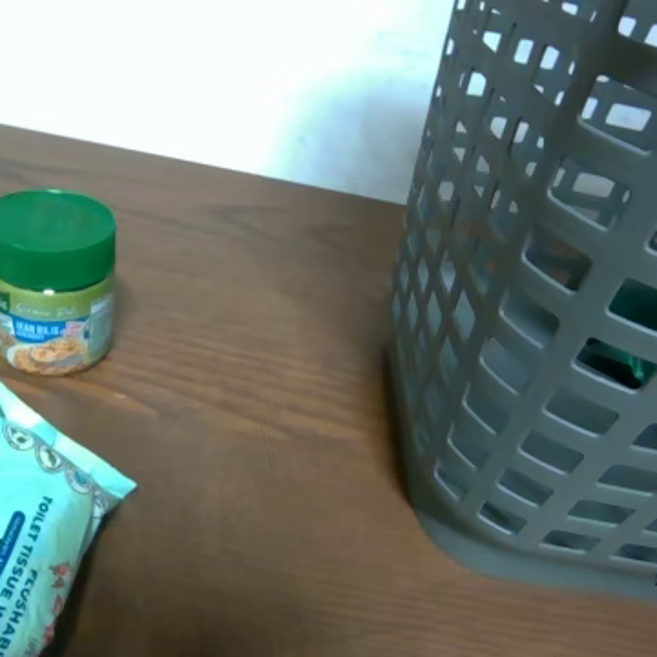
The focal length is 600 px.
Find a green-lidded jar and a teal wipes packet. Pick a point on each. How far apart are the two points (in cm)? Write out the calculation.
Green-lidded jar: pixel (48, 227), depth ≈ 29.7 cm
Teal wipes packet: pixel (39, 490), depth ≈ 22.4 cm
Gap in the image plane ≈ 11.5 cm
Depth gap = 29.7 - 22.4 = 7.3 cm
Total distance = sqrt(gap in the image plane^2 + depth gap^2) = sqrt(11.5^2 + 7.3^2) = 13.6 cm
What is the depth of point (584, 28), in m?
0.155
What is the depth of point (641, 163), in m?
0.151
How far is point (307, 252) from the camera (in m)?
0.503
